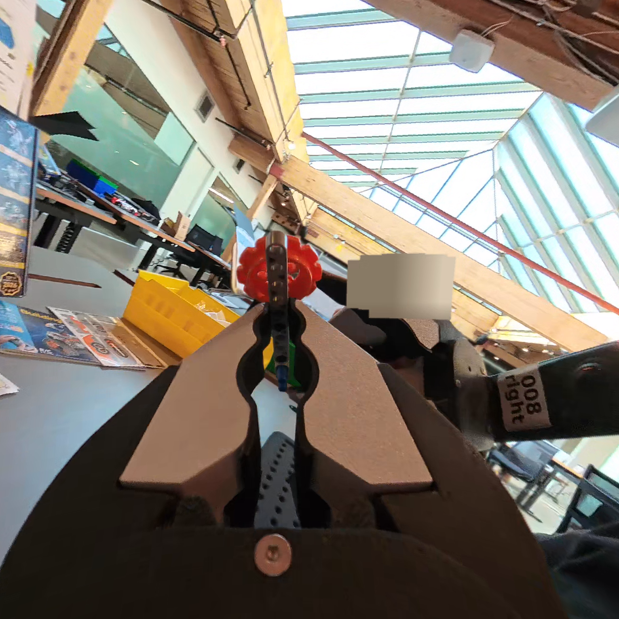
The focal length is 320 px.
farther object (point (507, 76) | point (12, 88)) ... Point (507, 76)
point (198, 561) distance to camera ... 0.05 meters
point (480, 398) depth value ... 0.22 meters
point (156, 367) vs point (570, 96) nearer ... Point (156, 367)
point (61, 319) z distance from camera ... 0.46 meters
